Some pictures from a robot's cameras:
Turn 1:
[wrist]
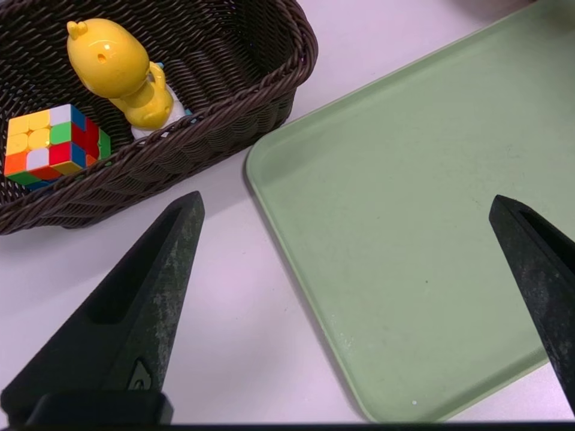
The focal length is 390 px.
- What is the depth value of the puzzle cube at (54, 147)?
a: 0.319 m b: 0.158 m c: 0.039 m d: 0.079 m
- a
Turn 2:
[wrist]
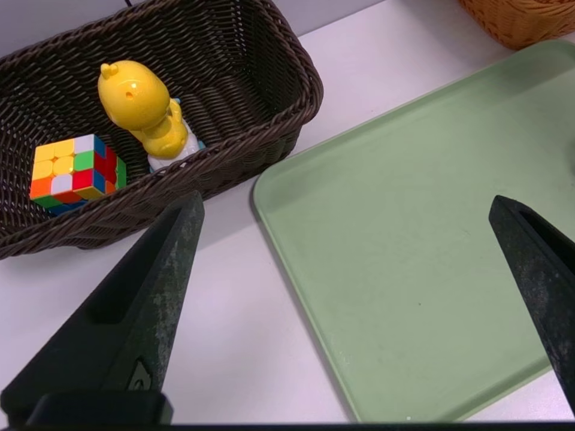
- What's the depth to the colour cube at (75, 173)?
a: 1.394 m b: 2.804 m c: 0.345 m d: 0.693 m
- c
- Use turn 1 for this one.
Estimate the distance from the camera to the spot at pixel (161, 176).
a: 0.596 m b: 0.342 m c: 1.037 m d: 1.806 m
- b
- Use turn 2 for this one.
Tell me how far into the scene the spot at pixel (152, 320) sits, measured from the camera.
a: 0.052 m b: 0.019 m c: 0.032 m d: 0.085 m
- d
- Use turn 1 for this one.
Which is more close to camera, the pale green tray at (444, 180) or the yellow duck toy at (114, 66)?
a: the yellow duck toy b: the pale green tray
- a
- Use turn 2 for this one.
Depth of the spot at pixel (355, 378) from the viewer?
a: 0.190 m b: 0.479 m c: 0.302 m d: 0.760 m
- c
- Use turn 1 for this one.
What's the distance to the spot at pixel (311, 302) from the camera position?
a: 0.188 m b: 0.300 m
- b
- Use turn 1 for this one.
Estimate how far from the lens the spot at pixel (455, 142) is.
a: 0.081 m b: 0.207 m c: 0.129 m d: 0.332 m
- d
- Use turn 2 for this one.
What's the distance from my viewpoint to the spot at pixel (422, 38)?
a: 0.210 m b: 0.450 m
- b
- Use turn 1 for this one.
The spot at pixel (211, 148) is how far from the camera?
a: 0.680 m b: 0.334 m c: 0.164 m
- b
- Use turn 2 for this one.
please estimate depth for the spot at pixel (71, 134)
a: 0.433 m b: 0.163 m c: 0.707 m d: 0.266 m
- a
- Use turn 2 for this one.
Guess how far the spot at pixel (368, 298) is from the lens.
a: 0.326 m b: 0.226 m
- a
